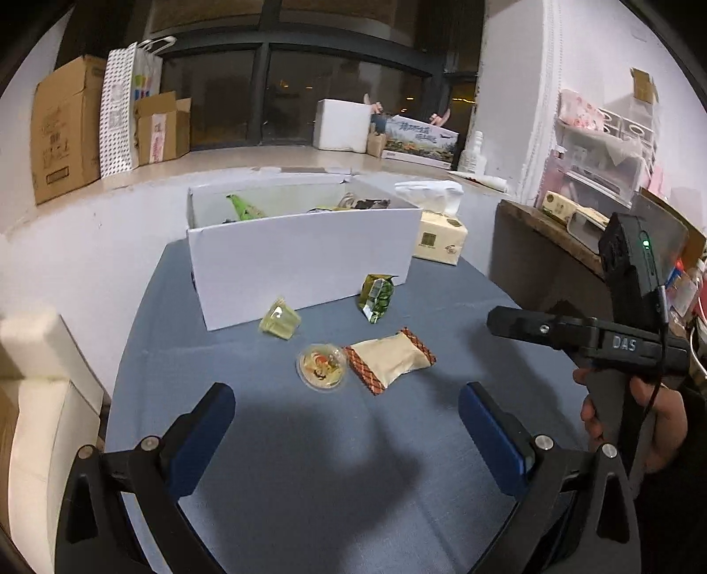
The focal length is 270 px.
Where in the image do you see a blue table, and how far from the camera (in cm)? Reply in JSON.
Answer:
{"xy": [336, 464], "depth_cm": 18.3}

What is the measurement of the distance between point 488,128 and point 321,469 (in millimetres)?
1021

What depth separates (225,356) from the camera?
0.25m

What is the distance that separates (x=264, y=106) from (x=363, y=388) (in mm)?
998

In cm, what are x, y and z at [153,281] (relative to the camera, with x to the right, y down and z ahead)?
(-29.6, -3.8, 33.5)

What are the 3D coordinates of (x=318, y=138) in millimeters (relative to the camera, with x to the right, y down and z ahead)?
(-98, -551, 768)

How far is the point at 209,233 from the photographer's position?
0.21 metres

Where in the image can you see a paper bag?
(128, 102)

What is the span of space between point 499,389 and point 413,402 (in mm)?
110

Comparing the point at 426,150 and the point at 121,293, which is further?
the point at 426,150

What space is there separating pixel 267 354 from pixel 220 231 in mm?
128

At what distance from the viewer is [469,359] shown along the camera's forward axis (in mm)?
292

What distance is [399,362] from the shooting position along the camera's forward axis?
25.8 cm

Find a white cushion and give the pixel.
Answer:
(31, 398)

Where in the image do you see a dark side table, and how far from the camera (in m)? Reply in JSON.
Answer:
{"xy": [548, 256], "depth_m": 0.914}

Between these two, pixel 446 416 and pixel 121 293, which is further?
pixel 121 293

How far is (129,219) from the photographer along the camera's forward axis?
1.242 ft

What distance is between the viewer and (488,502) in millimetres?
157

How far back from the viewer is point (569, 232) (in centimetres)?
51.0

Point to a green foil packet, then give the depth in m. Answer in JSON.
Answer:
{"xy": [377, 297], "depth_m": 0.308}

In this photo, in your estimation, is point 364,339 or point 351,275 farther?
point 351,275

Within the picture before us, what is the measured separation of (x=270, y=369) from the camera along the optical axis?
0.25 m

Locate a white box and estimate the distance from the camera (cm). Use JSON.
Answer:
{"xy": [301, 261], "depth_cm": 28.4}
